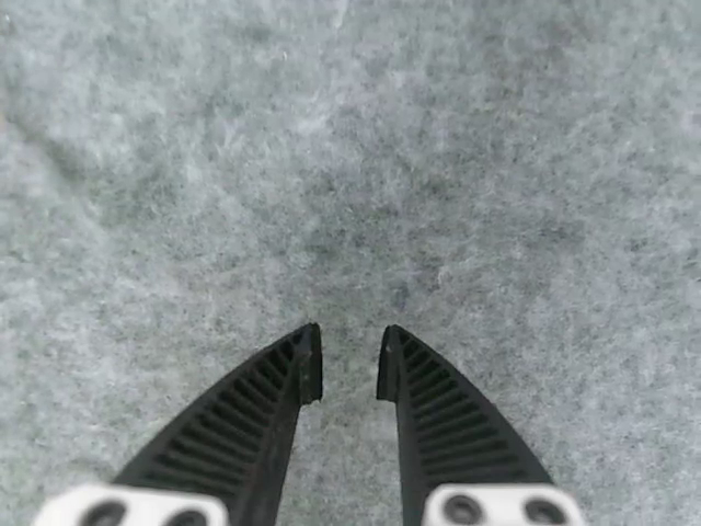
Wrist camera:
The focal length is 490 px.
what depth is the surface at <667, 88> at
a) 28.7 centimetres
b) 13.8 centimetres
b) 13.8 centimetres

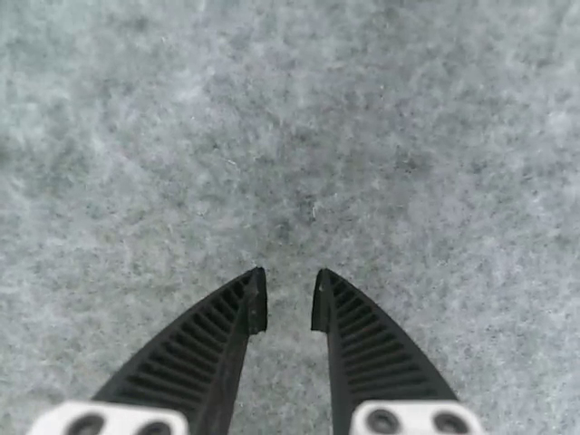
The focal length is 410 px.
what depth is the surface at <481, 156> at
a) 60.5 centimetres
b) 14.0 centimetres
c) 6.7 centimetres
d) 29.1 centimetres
b) 14.0 centimetres

